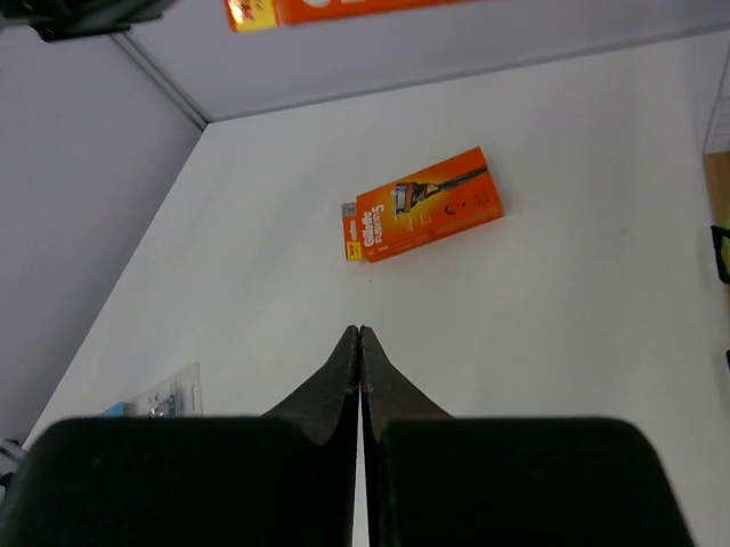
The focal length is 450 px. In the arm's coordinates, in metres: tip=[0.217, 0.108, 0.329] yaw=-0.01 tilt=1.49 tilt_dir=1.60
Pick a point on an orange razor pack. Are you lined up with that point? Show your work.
Orange razor pack: at (447, 198)
Spot straight below the gripper: (520, 487)
Offset right in the image ~ -0.015 m
Offset up in the image ~ 0.318 m
Image right, in the arm's axes = (cos(yaw), sin(yaw)) = (cos(-0.01), sin(-0.01)) = (1.000, -0.010)
Image up, in the arm's axes = (-sin(yaw), cos(yaw)) = (0.010, 1.000)
Move = offset right * image right + offset up * image up = -0.015 * (1.000, -0.010) + 0.318 * (0.010, 1.000) = (-0.012, 0.318) m
Goal = tip + move = (0.217, 0.108) + (-0.012, 0.318) = (0.205, 0.426) m
Length of the move = sqrt((-0.012)**2 + 0.318**2) = 0.318 m
Lined up (within 0.02 m)? 0.318 >= 0.02, so no
